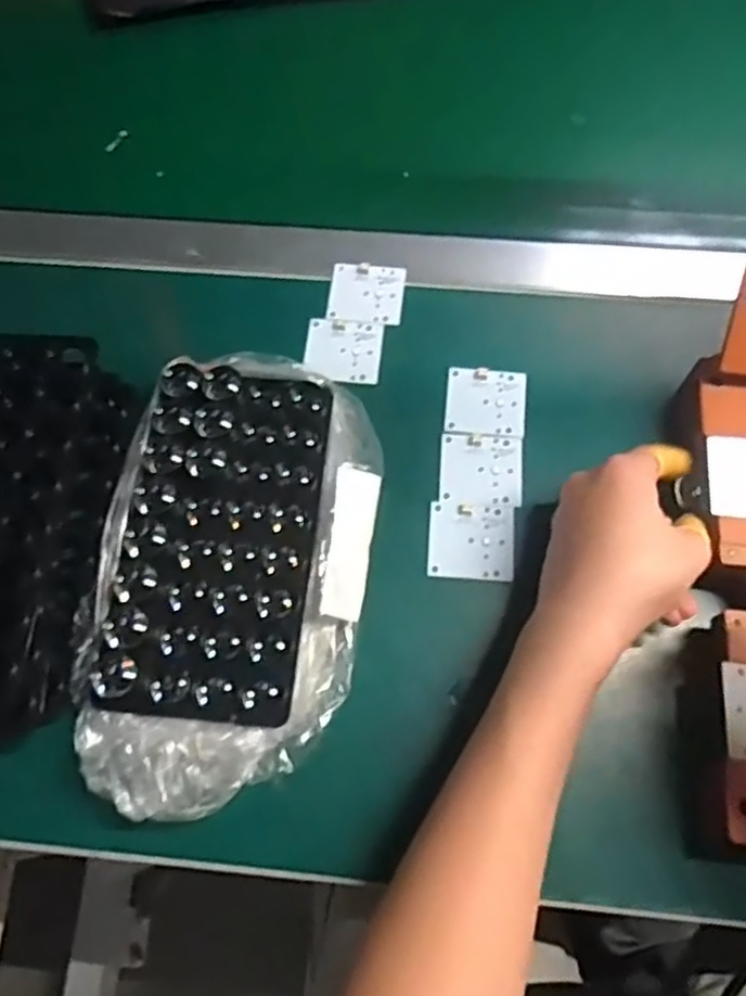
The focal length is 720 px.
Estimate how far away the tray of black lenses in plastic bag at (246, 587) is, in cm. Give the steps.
Edge pixels: (263, 354), (190, 820)
Physical span: about 25.1 cm
Span in pixels = sqrt((263 - 190)^2 + (820 - 354)^2) = 472 px
Depth = focal length * physical span / span in pixels = 720 * 25.1 / 472 = 38.3 cm
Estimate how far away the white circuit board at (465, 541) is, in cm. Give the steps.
Edge pixels: (427, 541), (514, 541)
Physical span: about 4.9 cm
Span in pixels = 514 - 427 = 87 px
Depth = focal length * physical span / span in pixels = 720 * 4.9 / 87 = 40.6 cm
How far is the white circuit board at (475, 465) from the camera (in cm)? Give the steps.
Edge pixels: (439, 470), (522, 470)
Physical span: about 4.9 cm
Span in pixels = 522 - 439 = 83 px
Depth = focal length * physical span / span in pixels = 720 * 4.9 / 83 = 42.5 cm
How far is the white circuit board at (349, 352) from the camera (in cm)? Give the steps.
Edge pixels: (304, 352), (381, 352)
Physical span: about 4.9 cm
Span in pixels = 381 - 304 = 77 px
Depth = focal length * physical span / span in pixels = 720 * 4.9 / 77 = 45.8 cm
